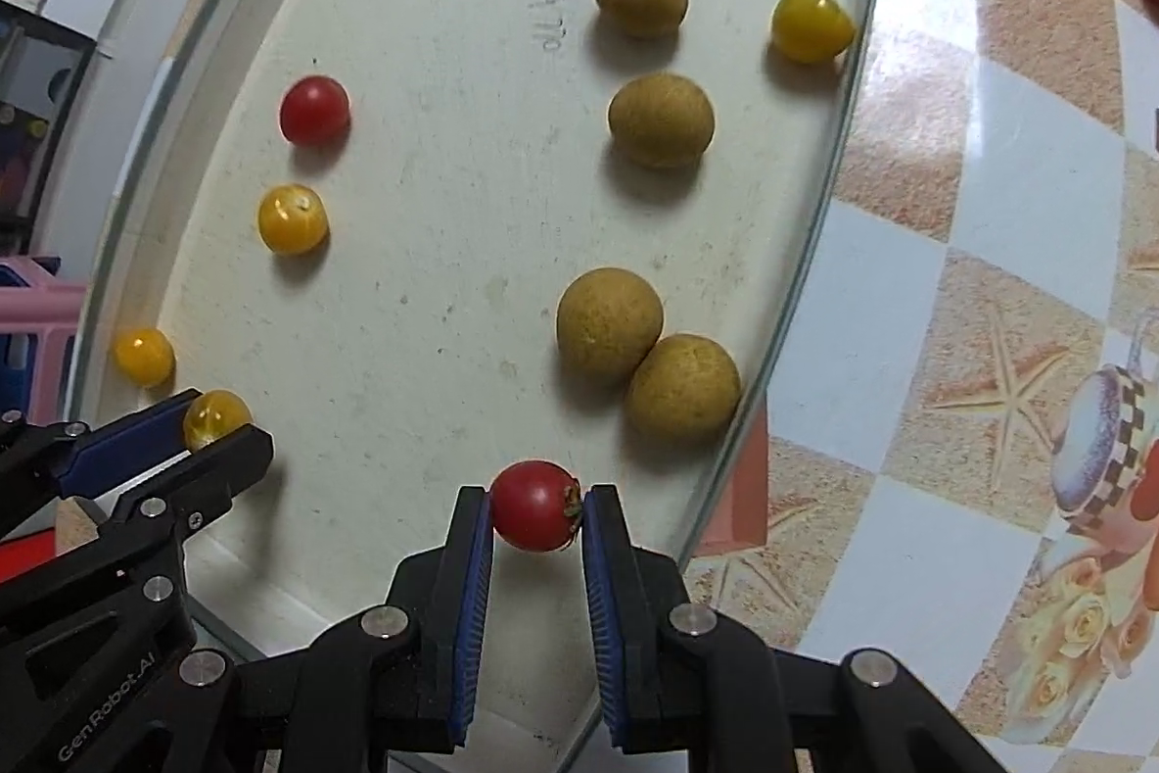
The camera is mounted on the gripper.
Q1. How should the red cherry tomato at pixel <534, 498> be displaced, using the camera's left/right, up/down and forward/back directions, so that it sits where the brown fruit at pixel <659, 118> is?
(A) left 3.0 cm; down 8.7 cm; forward 1.1 cm
(B) right 3.0 cm; down 8.7 cm; forward 1.1 cm
(C) left 3.0 cm; up 8.7 cm; forward 1.1 cm
(D) right 3.0 cm; up 8.7 cm; forward 1.1 cm
A1. (D)

Q2. Is the tan round fruit at pixel <610, 312> less than 4.3 cm wide from edge to edge?
(A) No
(B) Yes
A2. (B)

Q3. What is the camera-frame offset (left/right, up/down, forward/back) of the brown fruit at pixel <659, 118> relative to the tan round fruit at pixel <610, 312>?
(A) right 1.3 cm; down 4.7 cm; back 0.1 cm
(B) right 1.3 cm; up 4.7 cm; back 0.1 cm
A3. (B)

